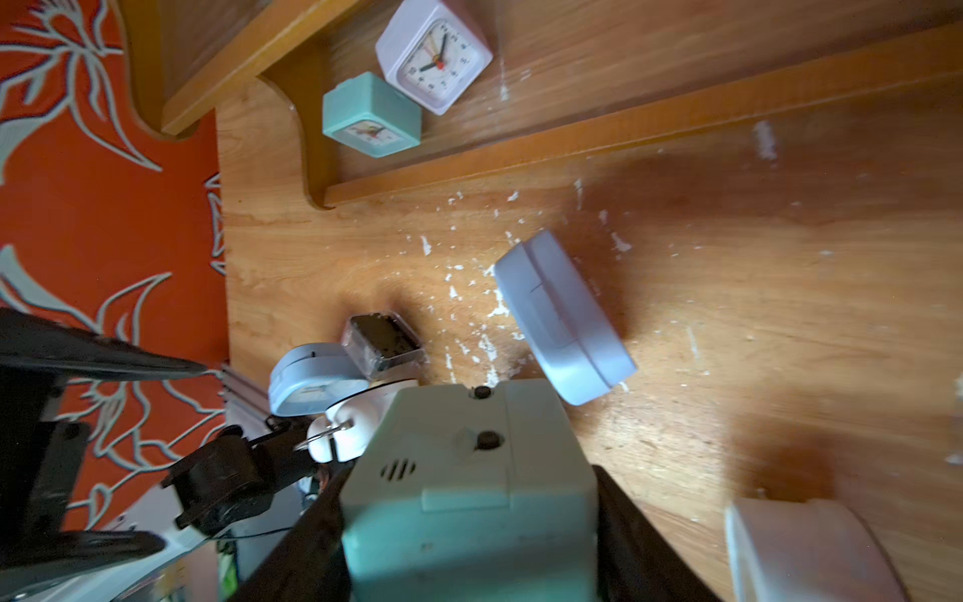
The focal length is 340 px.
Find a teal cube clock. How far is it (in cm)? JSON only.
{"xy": [465, 485], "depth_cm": 6.9}
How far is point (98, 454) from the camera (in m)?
0.54
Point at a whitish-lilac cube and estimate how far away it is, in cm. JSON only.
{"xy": [434, 57], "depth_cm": 23.6}
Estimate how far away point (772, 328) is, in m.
0.19
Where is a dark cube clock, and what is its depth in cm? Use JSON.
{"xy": [383, 344], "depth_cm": 31.3}
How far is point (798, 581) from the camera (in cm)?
12.8
